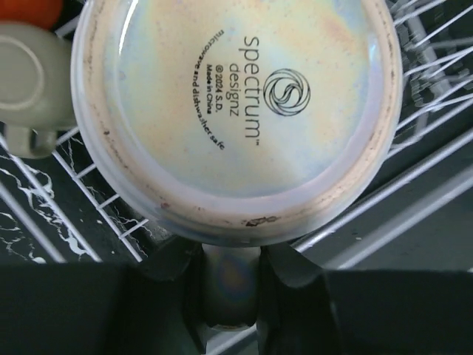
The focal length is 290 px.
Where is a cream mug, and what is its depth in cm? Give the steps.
Pixel: (37, 110)
Endpoints: (38, 28), (38, 157)
Size in pixels = 157 - 28 = 129 px
True size ~ 7.9 cm
Depth = focal length * true size / size in pixels = 290 * 7.9 / 129 = 17.8 cm
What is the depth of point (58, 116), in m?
0.180
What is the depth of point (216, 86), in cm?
7.1
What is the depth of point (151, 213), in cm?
7.9
